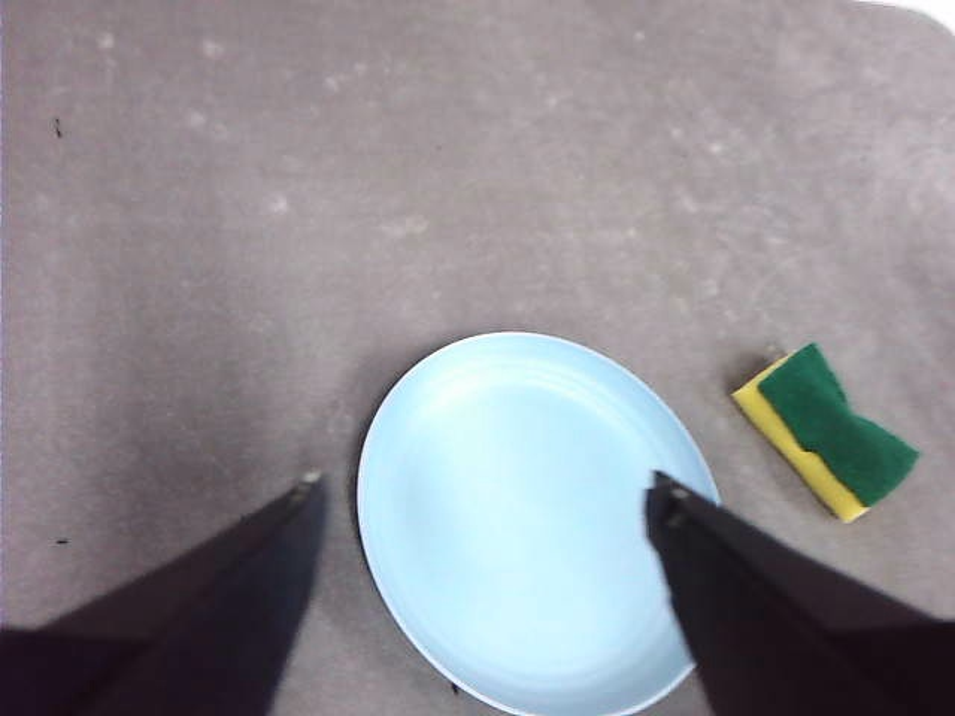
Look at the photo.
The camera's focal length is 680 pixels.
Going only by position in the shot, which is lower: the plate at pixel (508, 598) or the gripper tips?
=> In the shot, the plate at pixel (508, 598) appears lower than the gripper tips.
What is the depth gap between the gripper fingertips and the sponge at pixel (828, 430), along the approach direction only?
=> That'd be 27.4 centimetres.
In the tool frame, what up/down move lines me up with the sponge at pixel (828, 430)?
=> Move 11.8 centimetres down.
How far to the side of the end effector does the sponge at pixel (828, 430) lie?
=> Maybe 20.9 centimetres to the right.
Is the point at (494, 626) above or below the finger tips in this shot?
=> In the shot, the point at (494, 626) is below the finger tips.
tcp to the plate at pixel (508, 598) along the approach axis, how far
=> Roughly 17.1 centimetres.
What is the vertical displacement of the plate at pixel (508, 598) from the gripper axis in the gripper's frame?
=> Moving 16.0 centimetres down aligns it.
